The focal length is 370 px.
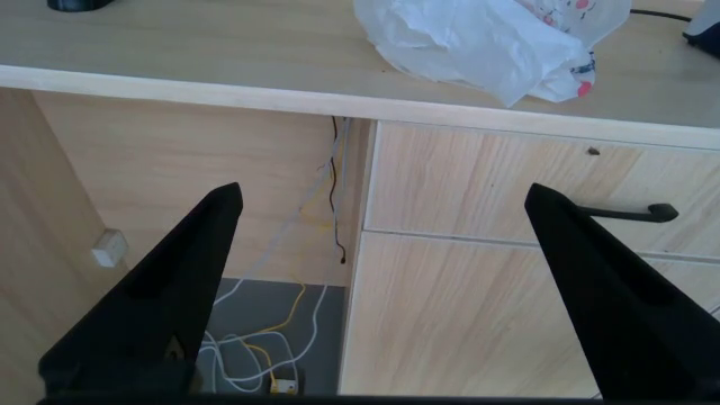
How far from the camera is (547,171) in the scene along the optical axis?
32.3 centimetres

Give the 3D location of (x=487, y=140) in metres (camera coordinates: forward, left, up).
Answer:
(0.303, -0.103, 0.054)

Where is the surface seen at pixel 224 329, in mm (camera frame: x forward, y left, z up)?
(1151, 423, -380)

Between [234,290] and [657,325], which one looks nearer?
[657,325]

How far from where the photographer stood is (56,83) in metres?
0.284

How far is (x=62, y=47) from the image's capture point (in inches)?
12.65

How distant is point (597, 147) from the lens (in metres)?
0.303

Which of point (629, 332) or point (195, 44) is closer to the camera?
point (629, 332)

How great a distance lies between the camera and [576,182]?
0.330 meters

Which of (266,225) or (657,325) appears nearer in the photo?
(657,325)

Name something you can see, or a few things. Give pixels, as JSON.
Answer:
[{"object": "drawers", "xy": [527, 181]}]

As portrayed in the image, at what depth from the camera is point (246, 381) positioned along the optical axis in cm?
105.1

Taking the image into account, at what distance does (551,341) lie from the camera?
1.731 feet

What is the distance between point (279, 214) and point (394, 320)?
0.627m

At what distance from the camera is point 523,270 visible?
419 millimetres

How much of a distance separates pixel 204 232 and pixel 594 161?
12.76 inches

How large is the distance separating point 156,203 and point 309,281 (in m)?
0.532

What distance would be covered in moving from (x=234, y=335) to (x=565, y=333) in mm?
942
